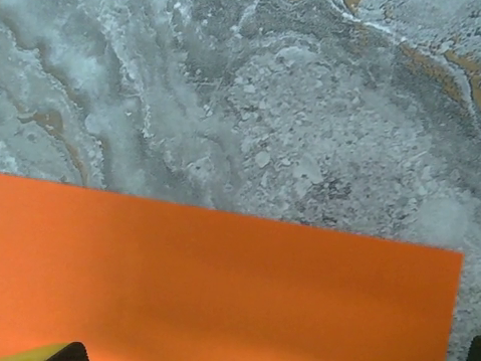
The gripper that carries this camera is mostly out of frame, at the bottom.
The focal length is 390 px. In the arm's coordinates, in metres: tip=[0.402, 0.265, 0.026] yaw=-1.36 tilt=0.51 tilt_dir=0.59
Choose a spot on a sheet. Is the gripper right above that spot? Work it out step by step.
Sheet: pixel (202, 321)
Spot straight below the gripper: (285, 345)
Offset right in the image: about -0.023 m
Offset up in the image: about 0.006 m
Image right, in the arm's axes = (cos(yaw), sin(yaw)) = (cos(-1.36), sin(-1.36)) = (0.209, -0.978)
Image up, in the arm's axes = (-sin(yaw), cos(yaw)) = (0.978, 0.209)
Move = offset right * image right + offset up * image up = -0.023 * (0.209, -0.978) + 0.006 * (0.978, 0.209) = (0.001, 0.024) m
Target = tip + move = (0.402, 0.265) + (0.001, 0.024) = (0.403, 0.289) m
Distance to move = sqrt(0.001^2 + 0.024^2) = 0.024 m
Lined up (within 0.02 m)? 0.024 >= 0.02, so no
